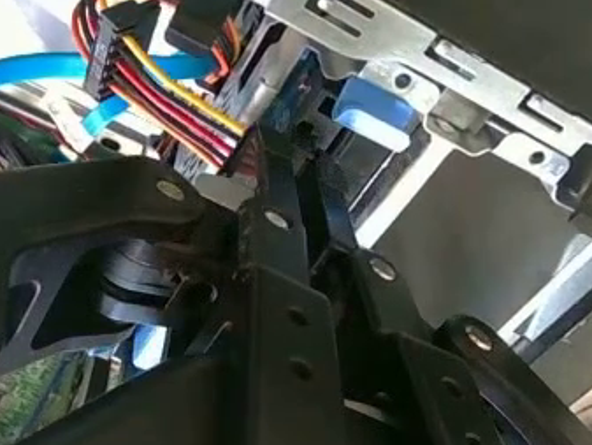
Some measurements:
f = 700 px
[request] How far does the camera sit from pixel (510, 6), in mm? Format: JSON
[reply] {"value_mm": 120}
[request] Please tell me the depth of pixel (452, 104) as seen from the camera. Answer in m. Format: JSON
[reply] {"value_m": 0.155}
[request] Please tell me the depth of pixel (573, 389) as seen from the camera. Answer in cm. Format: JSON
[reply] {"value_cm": 17.5}
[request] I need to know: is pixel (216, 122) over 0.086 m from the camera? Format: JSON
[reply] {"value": true}
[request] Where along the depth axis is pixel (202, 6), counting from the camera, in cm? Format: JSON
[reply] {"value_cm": 12.2}
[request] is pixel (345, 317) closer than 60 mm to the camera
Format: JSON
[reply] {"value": false}
